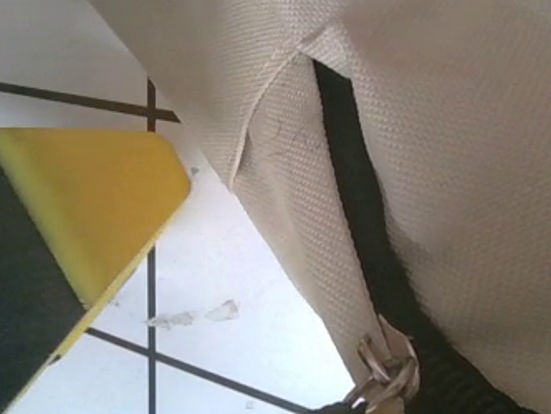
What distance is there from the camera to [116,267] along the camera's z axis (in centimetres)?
12.7

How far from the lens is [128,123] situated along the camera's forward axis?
24.8cm

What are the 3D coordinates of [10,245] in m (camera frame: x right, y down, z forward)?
(-0.045, 0.007, 0.113)

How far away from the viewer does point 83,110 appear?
0.258 m

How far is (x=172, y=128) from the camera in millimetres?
239

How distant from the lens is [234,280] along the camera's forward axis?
0.788ft

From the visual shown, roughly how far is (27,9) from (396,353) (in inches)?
8.31

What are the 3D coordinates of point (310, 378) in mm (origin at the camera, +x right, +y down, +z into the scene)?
(13, 61, 233)

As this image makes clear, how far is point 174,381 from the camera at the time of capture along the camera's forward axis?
0.879 ft

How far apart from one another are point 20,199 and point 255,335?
0.459 ft

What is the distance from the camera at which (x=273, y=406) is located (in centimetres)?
24.5

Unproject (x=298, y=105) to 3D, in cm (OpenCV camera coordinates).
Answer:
(0.6, -2.4, 15.3)

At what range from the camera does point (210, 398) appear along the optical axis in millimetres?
260

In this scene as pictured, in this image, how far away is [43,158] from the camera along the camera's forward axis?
0.395 ft
